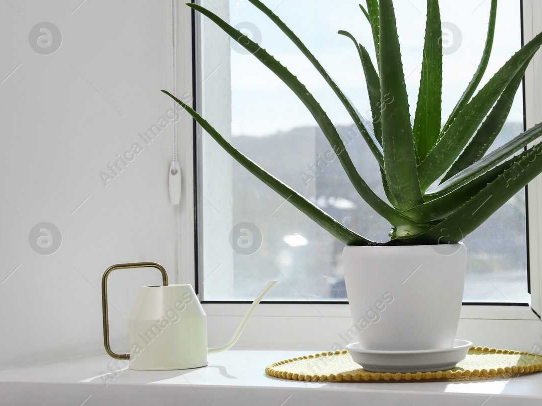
Side to side, the width of the watering can at (167, 324) is about 0.6 ft.
The real-world length of the white pot saucer at (410, 359) comes to approximately 0.5 ft.
Straight-line distance, the white ceramic pot at (404, 296) to the white pot saucer at (410, 359): 0.3 ft.
